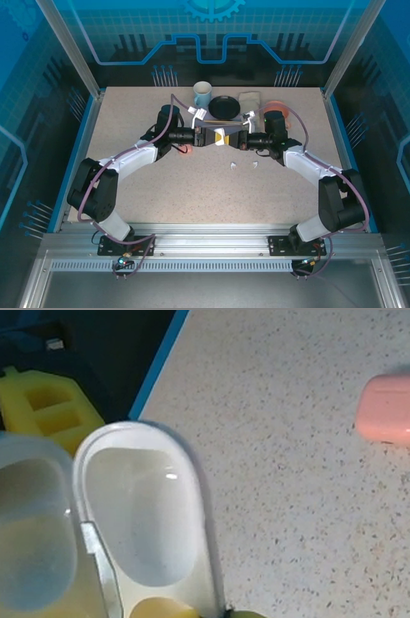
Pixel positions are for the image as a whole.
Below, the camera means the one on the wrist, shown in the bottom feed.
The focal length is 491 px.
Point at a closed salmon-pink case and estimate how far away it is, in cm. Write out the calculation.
Pixel: (402, 408)
Endpoints: (396, 444), (408, 372)
Apparent span = √((408 − 396)² + (444 − 372)²) = 73 px
Real span ≈ 4.4 cm
Depth = focal length × real span / apparent span = 491 × 4.4 / 73 = 29.6 cm
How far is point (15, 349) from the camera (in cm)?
13.9
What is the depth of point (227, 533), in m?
0.433
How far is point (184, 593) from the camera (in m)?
0.082
